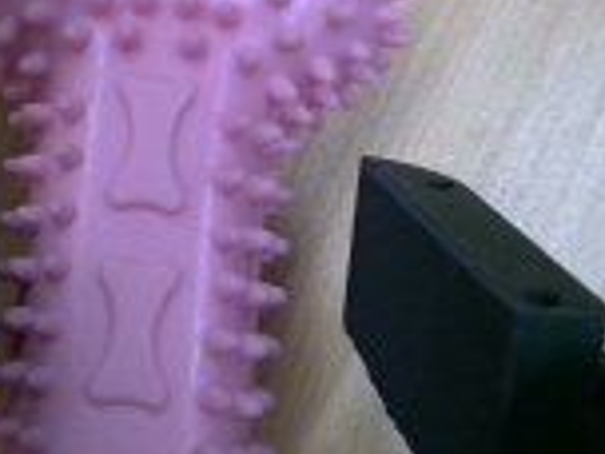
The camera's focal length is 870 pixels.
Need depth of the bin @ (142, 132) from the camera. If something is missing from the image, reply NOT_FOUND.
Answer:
NOT_FOUND
